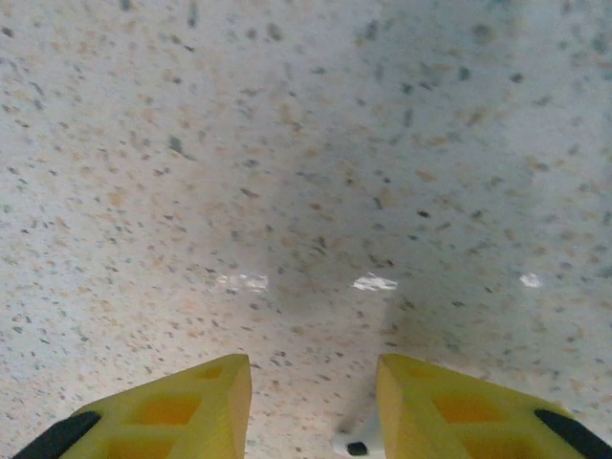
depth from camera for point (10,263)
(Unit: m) ~0.13 meters.
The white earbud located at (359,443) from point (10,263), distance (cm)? ~13 centimeters.
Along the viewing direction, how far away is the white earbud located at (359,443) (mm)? ~117 millimeters.
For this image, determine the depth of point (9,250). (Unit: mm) ~123 millimeters.
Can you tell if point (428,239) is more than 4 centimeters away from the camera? Yes.
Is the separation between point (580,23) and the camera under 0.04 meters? No.
